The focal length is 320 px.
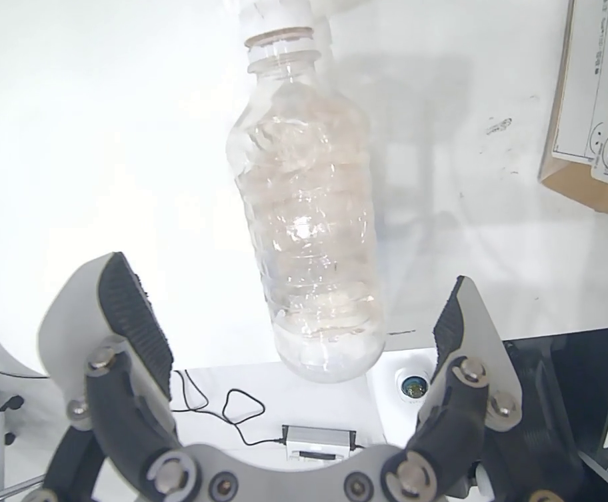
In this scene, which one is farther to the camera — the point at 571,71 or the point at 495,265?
the point at 495,265

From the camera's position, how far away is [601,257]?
188 mm

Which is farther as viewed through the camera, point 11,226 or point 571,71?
point 11,226

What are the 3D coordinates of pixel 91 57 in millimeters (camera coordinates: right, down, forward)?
(-118, -108, 170)

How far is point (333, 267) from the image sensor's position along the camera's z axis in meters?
0.16

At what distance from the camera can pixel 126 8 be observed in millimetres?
158

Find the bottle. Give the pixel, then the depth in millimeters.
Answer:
(307, 207), 143 millimeters

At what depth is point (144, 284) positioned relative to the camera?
0.23 metres

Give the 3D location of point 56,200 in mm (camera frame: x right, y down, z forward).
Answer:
(-170, -35, 210)

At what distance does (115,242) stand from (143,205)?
0.132 ft

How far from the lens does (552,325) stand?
21.3 centimetres

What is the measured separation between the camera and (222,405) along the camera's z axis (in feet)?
3.92

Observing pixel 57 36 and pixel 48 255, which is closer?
pixel 57 36

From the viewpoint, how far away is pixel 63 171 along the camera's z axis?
0.656 ft

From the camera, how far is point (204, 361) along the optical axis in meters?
0.26

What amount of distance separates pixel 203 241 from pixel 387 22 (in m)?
0.16

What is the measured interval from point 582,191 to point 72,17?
268 millimetres

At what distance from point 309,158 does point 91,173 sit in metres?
0.15
